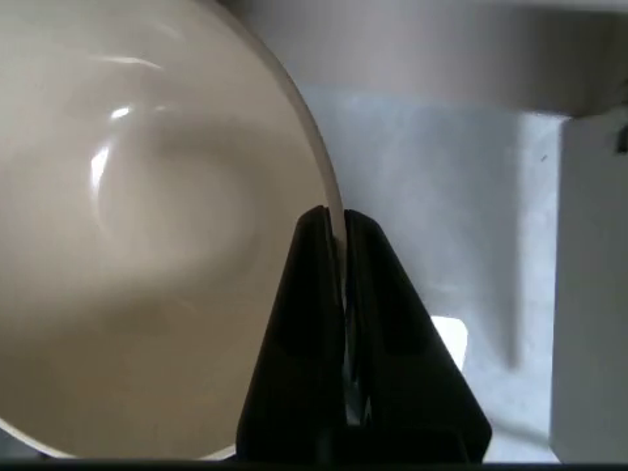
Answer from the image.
Prompt: What distance is the bowl at column 111, row 224 from the camera at? [meters]
Response: Estimated at 0.168 metres.

Prompt: If you measured straight from the bowl at column 111, row 224 to the surface at column 355, row 173 with a ruler, what would you get? [meters]
Response: Roughly 0.465 metres in a straight line.

Prompt: Compute the depth of the surface at column 609, row 173 in camera coordinates. [meters]
Response: 0.388 metres, roughly.

